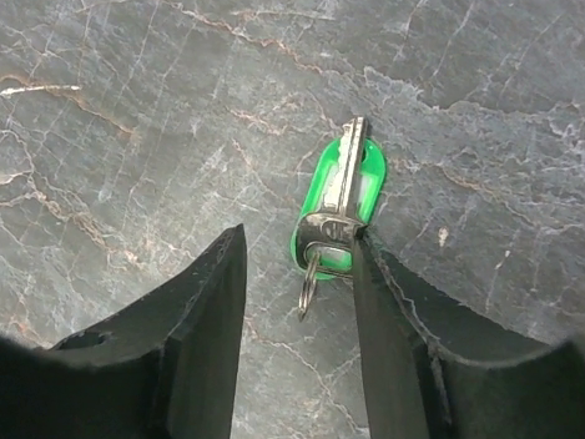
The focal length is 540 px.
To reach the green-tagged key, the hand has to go right.
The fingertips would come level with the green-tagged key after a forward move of 2.6 centimeters.
